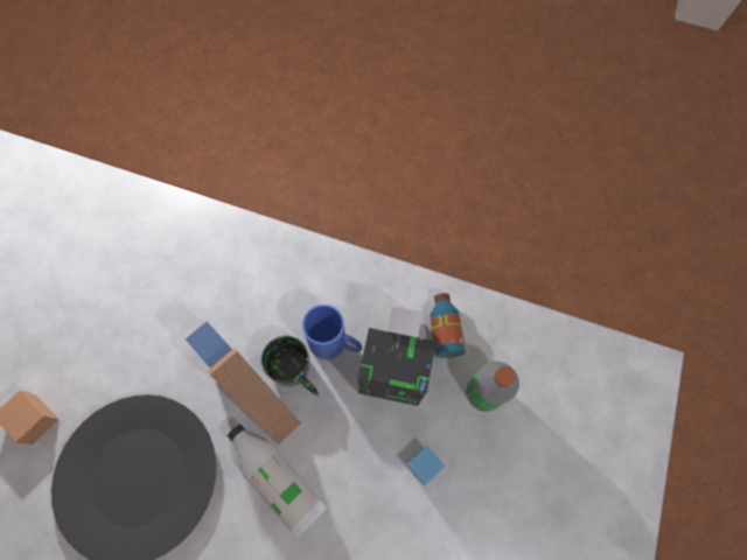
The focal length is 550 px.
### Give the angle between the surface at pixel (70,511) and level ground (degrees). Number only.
15

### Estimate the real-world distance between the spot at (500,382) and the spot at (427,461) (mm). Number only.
187

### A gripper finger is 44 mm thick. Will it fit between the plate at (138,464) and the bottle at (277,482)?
No

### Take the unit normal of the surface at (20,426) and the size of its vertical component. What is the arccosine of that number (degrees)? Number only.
1

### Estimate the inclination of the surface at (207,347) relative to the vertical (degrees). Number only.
90

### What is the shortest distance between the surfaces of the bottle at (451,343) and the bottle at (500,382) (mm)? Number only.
41

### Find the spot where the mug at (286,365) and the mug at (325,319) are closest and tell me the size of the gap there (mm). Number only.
7

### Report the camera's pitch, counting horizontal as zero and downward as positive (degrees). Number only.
69

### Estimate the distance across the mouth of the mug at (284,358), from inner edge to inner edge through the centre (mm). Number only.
75

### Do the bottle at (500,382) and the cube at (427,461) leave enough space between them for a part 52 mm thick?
Yes

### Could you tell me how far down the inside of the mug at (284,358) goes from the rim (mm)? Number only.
66

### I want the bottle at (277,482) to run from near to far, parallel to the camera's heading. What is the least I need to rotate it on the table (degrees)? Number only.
47

